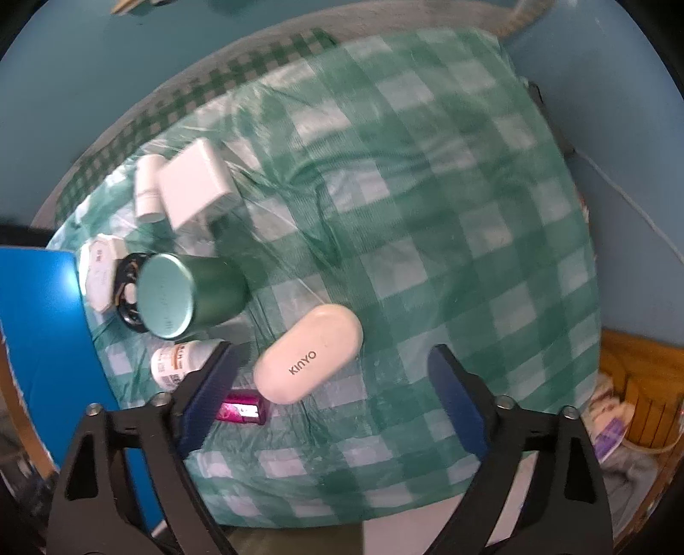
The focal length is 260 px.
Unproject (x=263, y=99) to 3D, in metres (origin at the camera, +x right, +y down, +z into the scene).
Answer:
(-0.052, -0.136, 0.165)

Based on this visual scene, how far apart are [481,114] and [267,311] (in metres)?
0.214

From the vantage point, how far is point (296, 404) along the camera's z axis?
167mm

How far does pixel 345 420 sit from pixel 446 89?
0.257 m

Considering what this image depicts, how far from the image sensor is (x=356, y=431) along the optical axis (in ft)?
0.536

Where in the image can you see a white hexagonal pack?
(101, 273)

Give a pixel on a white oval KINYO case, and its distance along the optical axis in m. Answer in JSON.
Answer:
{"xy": [308, 354], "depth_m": 0.140}

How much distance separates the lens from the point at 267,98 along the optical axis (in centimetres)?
16.4

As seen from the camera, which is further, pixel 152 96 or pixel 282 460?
pixel 152 96

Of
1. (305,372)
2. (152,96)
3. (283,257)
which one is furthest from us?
(152,96)

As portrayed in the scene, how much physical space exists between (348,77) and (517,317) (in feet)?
0.707

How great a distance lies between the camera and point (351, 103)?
0.159m

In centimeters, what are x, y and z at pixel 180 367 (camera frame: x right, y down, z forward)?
(-9.6, 5.9, 14.2)

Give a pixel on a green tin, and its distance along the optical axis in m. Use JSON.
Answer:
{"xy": [180, 295], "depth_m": 0.108}

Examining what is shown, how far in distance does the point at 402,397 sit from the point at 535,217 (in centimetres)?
16.1

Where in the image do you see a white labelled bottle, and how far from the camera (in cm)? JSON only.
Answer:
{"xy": [180, 363], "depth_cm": 14.3}

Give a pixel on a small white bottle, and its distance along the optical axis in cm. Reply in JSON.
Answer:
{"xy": [148, 188], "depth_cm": 15.2}

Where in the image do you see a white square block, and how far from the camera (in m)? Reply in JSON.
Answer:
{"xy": [197, 184], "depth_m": 0.145}

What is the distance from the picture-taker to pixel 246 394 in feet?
0.550

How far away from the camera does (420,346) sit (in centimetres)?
15.8

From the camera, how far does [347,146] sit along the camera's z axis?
6.31 inches

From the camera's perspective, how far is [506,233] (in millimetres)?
150
